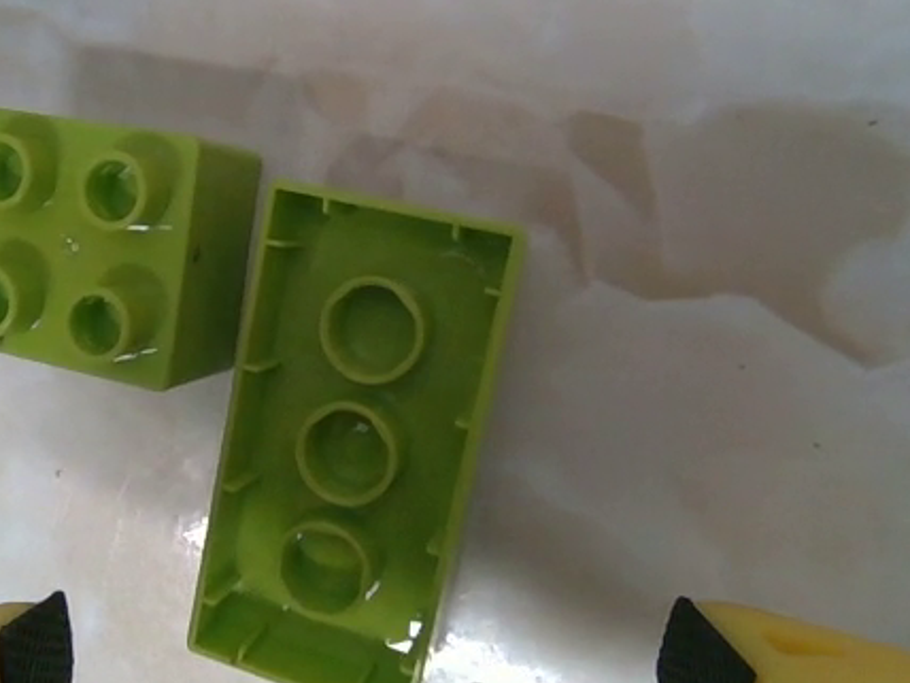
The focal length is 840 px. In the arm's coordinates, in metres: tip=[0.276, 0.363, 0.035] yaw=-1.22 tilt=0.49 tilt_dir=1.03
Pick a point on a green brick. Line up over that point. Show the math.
Green brick: pixel (379, 298)
Where the gripper would land: (400, 591)
Offset right in the picture ≈ -0.002 m
Offset up in the picture ≈ 0.038 m
Picture right, in the arm's axes = (cos(yaw), sin(yaw)) = (cos(-1.22), sin(-1.22)) = (0.344, -0.939)
Picture up, in the arm's axes = (-sin(yaw), cos(yaw)) = (0.939, 0.344)
Move = offset right × picture right + offset up × picture up = -0.002 × (0.344, -0.939) + 0.038 × (0.939, 0.344) = (0.035, 0.015) m
Target = tip + move = (0.276, 0.363) + (0.035, 0.015) = (0.311, 0.378) m
Length of the move = √(0.035² + 0.015²) = 0.038 m
Lined up to begin with (within 0.02 m)? 0.038 ≥ 0.02, so no
